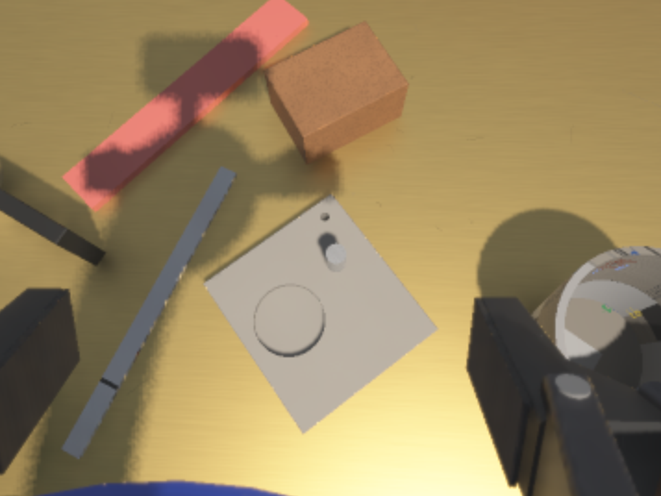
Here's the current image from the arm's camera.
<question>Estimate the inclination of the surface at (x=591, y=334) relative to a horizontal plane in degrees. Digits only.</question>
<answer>0</answer>
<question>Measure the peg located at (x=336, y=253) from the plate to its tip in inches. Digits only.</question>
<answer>1</answer>
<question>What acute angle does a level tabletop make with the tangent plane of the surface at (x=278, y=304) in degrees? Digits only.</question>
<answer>1</answer>
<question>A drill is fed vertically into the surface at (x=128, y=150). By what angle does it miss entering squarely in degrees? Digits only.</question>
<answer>0</answer>
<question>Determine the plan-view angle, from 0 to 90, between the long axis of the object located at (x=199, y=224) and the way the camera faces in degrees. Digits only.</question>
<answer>27</answer>
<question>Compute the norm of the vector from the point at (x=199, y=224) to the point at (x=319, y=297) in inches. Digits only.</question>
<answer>4</answer>
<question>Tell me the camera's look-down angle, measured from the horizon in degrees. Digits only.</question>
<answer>76</answer>
